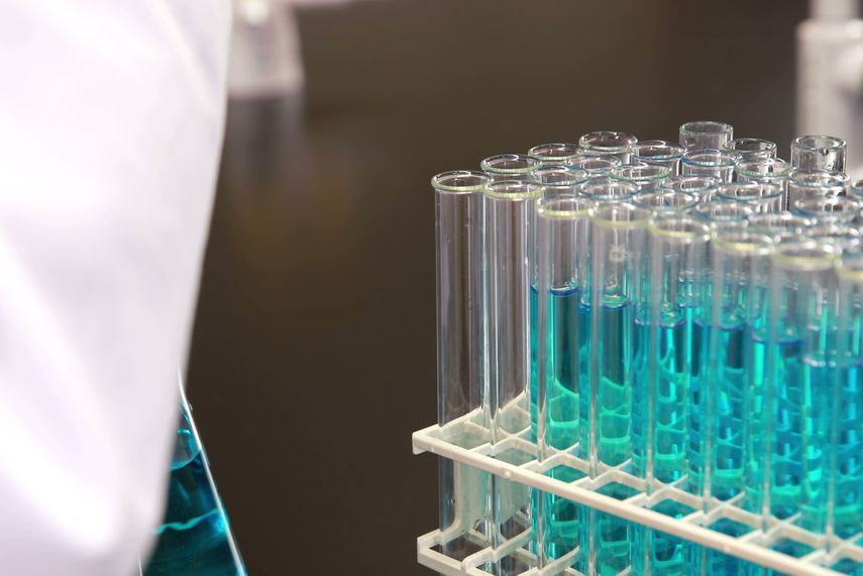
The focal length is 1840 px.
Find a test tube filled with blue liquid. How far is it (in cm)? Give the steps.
Position in the image: (559, 360)
Edge pixels: (555, 557), (565, 196)
Apparent size = sqrt((565 - 555)^2 + (557 - 196)^2) = 361 px
True size: about 11.4 cm
Distance = focal length * true size / apparent size = 1840 * 11.4 / 361 = 58.1 cm
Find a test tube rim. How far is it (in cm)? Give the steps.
Position in the image: (680, 234)
Edge pixels: (647, 224), (711, 233)
Apparent size = sqrt((711 - 647)^2 + (233 - 224)^2) = 65 px
True size: about 1.9 cm
Distance = focal length * true size / apparent size = 1840 * 1.9 / 65 = 53.8 cm
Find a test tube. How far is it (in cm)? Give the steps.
Position in the image: (461, 357)
Edge pixels: (457, 174), (464, 557)
Apparent size = sqrt((464 - 457)^2 + (557 - 174)^2) = 383 px
True size: about 12.8 cm
Distance = focal length * true size / apparent size = 1840 * 12.8 / 383 = 61.5 cm
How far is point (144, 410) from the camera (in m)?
0.387
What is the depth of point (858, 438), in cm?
51.9
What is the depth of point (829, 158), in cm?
60.1
